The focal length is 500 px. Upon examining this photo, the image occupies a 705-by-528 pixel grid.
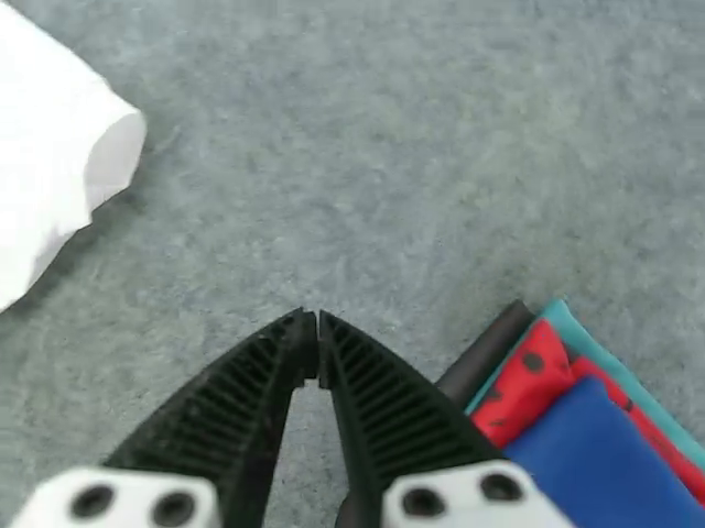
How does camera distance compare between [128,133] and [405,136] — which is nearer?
[128,133]

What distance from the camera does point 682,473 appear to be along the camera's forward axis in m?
0.238

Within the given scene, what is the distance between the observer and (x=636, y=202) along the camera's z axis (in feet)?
0.889

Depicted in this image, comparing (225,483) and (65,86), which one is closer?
(225,483)

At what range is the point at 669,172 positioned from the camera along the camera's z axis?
0.890ft

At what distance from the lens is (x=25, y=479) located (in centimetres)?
23.9

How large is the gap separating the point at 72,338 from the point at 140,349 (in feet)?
0.099

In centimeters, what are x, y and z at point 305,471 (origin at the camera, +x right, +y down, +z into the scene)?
(-2.2, 11.2, 26.3)

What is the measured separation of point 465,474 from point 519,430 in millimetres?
167

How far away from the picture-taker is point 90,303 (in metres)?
0.230

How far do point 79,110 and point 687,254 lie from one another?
0.316m

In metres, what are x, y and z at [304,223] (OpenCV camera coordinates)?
(-0.020, -0.016, 0.241)

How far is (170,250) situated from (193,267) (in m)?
0.013

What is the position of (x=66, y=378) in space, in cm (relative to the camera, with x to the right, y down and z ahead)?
(-13.0, 5.6, 23.4)

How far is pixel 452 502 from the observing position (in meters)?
0.072

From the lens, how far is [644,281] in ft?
0.920

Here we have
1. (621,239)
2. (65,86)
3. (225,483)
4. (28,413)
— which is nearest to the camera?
(225,483)

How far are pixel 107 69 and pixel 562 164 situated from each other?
0.220 metres

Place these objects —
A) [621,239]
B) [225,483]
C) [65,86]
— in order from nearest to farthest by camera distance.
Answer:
[225,483] < [65,86] < [621,239]

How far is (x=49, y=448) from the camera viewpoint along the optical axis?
9.38 inches

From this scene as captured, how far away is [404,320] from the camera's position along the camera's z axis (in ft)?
0.847

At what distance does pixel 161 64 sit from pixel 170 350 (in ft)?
0.427

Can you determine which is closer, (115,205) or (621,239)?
(115,205)
